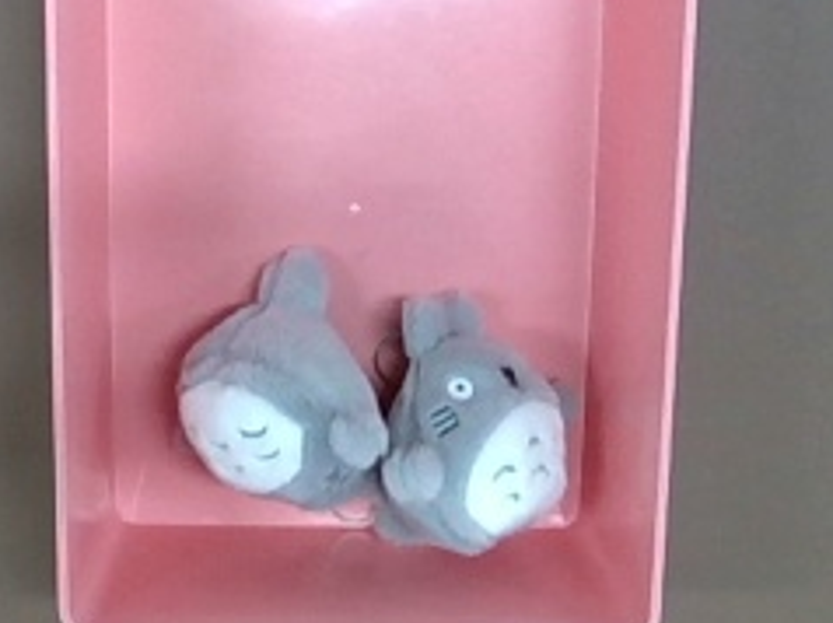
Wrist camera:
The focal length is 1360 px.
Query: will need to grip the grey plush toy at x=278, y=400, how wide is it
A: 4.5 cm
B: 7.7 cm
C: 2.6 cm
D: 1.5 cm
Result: B
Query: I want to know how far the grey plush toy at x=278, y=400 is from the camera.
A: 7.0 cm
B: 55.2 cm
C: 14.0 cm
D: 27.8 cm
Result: B
